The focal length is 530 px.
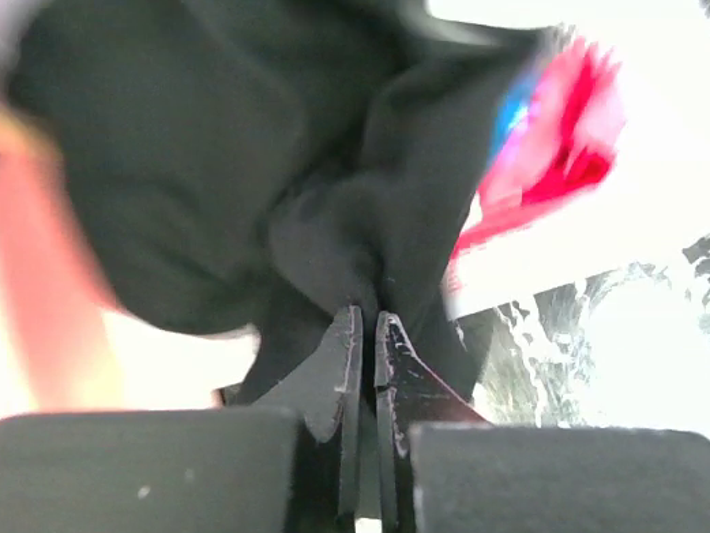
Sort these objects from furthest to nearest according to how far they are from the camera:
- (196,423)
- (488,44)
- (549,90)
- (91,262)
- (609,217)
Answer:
(91,262) > (549,90) > (609,217) > (488,44) > (196,423)

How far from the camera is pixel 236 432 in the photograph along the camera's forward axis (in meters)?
0.042

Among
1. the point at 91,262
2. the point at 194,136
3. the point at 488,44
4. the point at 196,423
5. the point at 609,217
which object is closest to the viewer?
the point at 196,423

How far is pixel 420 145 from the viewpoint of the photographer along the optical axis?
0.732 feet

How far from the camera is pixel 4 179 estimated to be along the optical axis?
0.330 meters

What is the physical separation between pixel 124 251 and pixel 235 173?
4.12 inches

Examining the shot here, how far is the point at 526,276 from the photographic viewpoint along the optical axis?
28.7 centimetres

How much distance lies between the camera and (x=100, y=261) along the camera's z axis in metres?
0.376

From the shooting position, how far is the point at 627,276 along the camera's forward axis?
0.360 meters

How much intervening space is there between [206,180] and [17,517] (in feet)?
1.070

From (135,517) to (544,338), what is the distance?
1.237ft

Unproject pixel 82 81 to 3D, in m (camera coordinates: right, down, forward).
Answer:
(-0.181, -0.123, 0.355)

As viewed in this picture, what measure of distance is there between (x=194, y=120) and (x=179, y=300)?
12.0cm

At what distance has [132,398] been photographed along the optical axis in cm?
40.9

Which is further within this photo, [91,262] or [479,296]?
[91,262]

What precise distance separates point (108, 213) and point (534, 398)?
326 millimetres

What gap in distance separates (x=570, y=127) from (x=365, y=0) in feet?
0.459

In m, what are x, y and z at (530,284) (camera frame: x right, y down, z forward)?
(0.094, 0.009, 0.281)

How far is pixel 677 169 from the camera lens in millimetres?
266

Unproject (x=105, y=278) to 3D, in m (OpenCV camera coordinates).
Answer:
(-0.174, 0.008, 0.378)

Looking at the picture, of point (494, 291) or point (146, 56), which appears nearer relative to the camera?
point (494, 291)

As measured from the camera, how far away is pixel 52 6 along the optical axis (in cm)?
34.1

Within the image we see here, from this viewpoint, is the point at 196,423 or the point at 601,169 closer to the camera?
the point at 196,423
